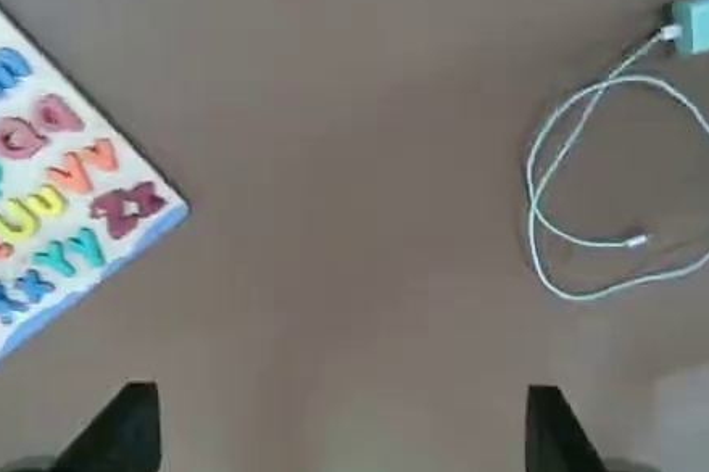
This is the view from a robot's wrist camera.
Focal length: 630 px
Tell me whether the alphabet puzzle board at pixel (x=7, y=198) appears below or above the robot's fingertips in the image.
above
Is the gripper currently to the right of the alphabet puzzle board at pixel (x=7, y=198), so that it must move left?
yes
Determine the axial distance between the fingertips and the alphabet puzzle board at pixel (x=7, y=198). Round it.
about 13 in
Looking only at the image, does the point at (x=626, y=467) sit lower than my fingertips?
yes
